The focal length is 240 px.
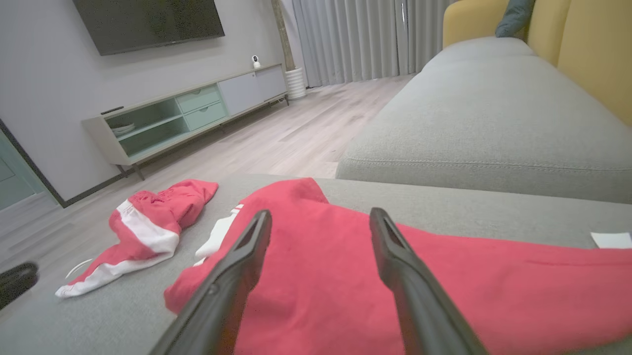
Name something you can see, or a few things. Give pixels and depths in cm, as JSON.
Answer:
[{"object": "garment", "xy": [493, 286], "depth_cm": 14.9}, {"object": "low TV cabinet", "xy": [187, 113], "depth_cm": 203.0}, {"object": "grey sofa seat", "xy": [484, 124], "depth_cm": 48.0}]

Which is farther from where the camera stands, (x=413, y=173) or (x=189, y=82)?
(x=189, y=82)

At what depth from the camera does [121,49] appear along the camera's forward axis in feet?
5.907

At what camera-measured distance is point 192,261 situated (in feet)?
0.942

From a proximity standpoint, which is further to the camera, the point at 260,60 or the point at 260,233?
the point at 260,60

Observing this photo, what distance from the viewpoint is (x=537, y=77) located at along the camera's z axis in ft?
2.285

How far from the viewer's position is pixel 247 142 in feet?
6.706

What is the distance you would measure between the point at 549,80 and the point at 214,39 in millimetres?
2851

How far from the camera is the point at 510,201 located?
0.883 feet

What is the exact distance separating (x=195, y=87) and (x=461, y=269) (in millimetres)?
2379

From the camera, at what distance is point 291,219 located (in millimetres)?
192

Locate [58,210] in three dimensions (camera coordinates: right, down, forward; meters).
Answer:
(-1.858, 0.094, 1.678)

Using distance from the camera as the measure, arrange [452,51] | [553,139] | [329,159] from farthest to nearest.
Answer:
[452,51]
[329,159]
[553,139]

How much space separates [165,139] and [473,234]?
236.4cm

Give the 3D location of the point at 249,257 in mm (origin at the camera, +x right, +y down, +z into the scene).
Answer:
(-22, 20, 82)

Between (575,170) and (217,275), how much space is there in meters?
0.516

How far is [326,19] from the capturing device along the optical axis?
3338 millimetres

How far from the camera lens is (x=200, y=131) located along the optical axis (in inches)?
83.63
